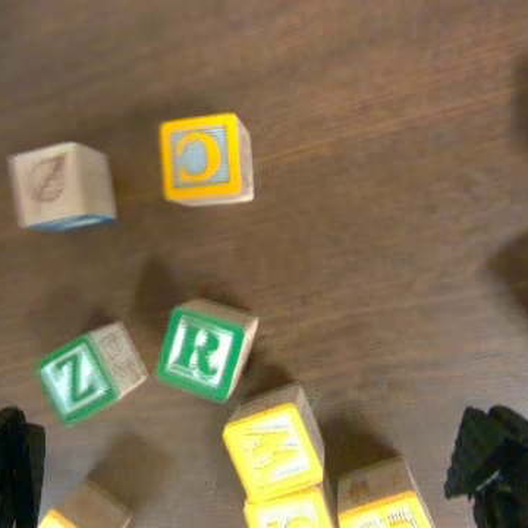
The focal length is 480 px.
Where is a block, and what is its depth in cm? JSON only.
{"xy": [210, 329], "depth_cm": 18.5}
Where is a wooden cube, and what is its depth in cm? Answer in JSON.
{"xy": [273, 439], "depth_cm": 17.9}
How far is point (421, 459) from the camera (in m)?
0.199
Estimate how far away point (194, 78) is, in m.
0.218
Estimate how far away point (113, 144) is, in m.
0.227
